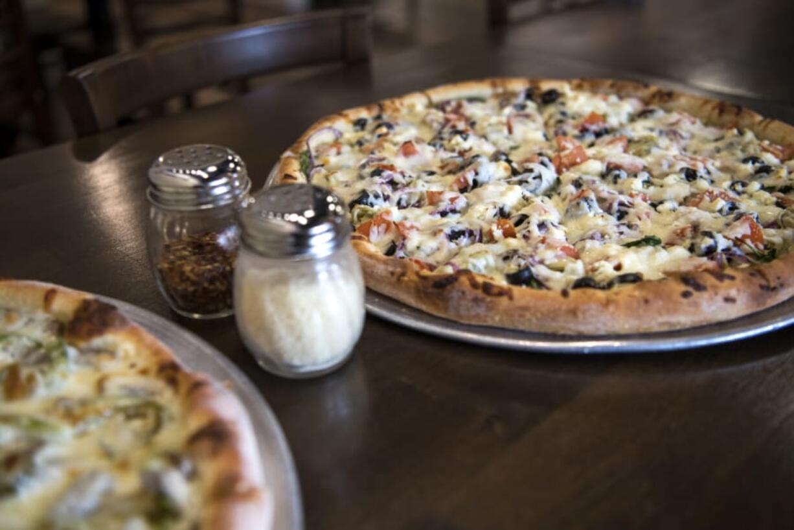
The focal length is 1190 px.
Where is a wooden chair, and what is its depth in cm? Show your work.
Location: (211, 63)
Edge pixels: (63, 99), (371, 23)
Apparent size = √((371 − 63)² + (99 − 23)²) = 317 px
Physical size ≈ 32.8 cm
Distance = focal length × physical size / apparent size = 1190 × 32.8 / 317 = 123.1 cm
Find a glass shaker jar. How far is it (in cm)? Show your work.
Location: (298, 281)
Edge pixels: (290, 184), (304, 376)
Apparent size = √((304 − 290)² + (376 − 184)²) = 193 px
Physical size ≈ 11.3 cm
Distance = focal length × physical size / apparent size = 1190 × 11.3 / 193 = 69.7 cm
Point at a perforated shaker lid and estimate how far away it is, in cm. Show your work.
Location: (294, 221)
Edge pixels: (239, 221), (350, 223)
Apparent size = √((350 − 239)² + (223 − 221)²) = 111 px
Physical size ≈ 6.3 cm
Distance = focal length × physical size / apparent size = 1190 × 6.3 / 111 = 67.5 cm
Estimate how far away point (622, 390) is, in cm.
72.5
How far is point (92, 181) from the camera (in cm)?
100.2
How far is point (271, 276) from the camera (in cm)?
69.1
